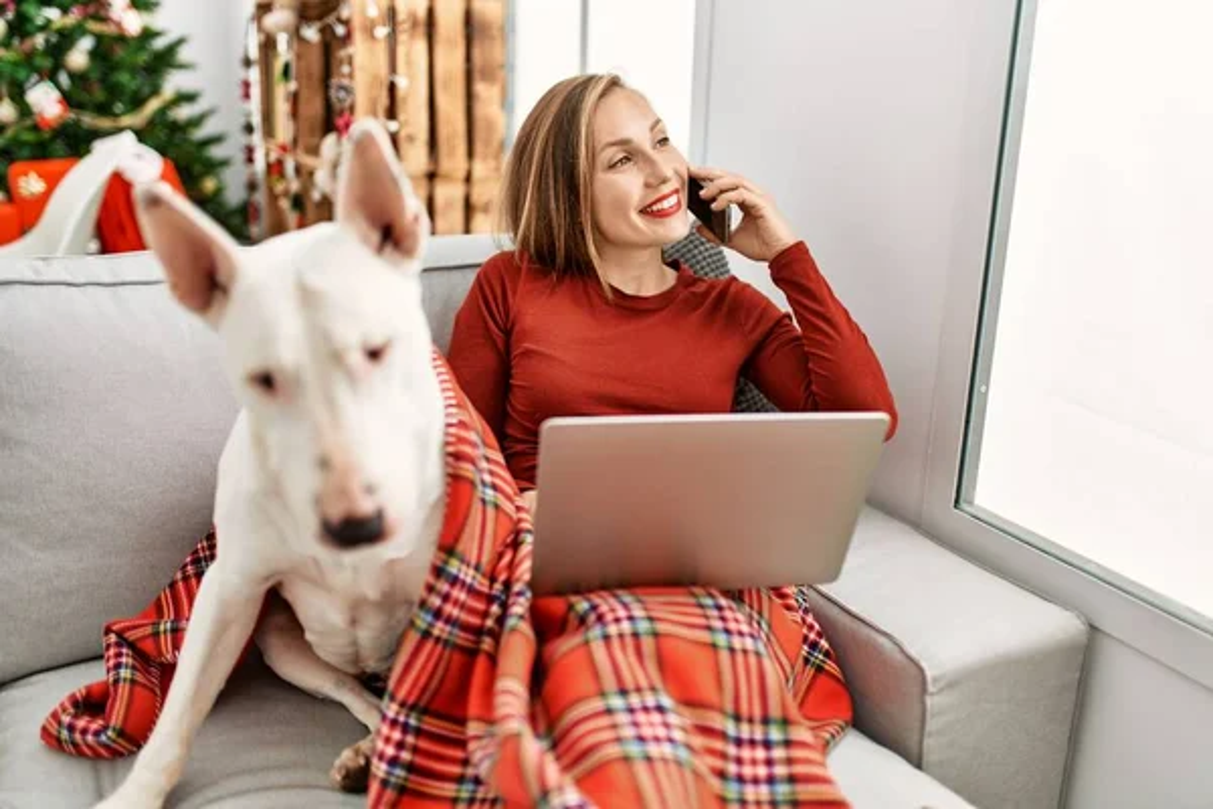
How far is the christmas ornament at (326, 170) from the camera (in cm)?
386.5
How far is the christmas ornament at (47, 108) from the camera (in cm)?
387.5
